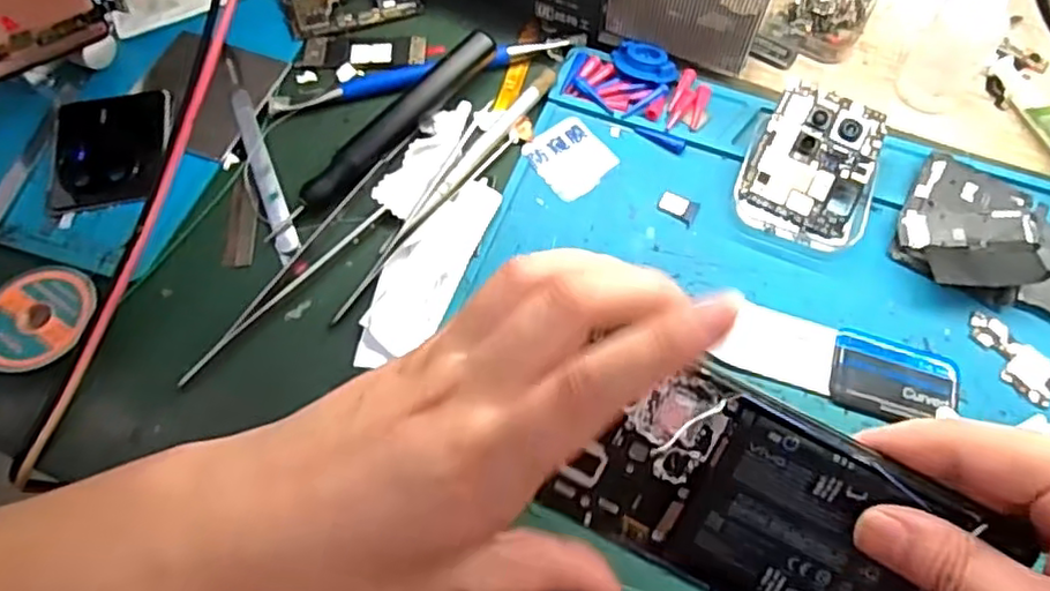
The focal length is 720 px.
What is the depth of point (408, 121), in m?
0.348
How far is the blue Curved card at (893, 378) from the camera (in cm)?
31.2
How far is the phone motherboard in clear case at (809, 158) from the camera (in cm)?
35.3
